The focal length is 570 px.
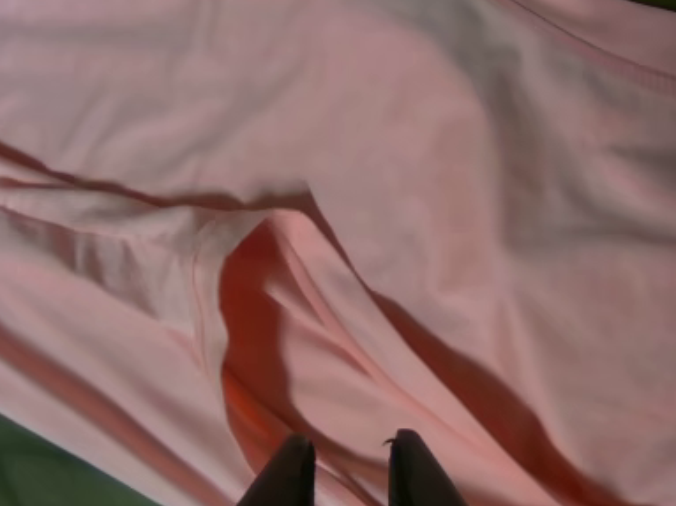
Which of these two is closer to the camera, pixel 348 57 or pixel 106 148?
pixel 348 57

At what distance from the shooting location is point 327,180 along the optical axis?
0.23 meters

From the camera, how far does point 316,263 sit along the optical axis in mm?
227

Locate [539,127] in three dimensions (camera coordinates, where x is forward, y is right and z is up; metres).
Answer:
(0.187, 0.066, 0.041)

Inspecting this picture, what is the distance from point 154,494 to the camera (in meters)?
0.27

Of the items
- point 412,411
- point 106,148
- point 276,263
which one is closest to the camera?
point 412,411

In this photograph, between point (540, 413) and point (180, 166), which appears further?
point (180, 166)

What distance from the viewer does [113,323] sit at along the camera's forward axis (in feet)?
0.94

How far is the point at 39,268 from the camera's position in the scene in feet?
0.99

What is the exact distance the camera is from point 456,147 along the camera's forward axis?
0.657 feet

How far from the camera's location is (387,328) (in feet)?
0.70

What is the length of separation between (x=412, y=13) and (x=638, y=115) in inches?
3.36

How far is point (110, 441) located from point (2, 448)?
0.328 ft

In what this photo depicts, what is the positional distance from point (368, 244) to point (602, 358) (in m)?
0.09

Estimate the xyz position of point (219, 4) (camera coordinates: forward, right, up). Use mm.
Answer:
(246, -50, 105)

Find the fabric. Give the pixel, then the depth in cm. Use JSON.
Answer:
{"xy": [533, 182], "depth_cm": 18.8}

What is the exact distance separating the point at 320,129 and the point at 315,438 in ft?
0.41

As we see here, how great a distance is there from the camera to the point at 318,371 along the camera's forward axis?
230 millimetres
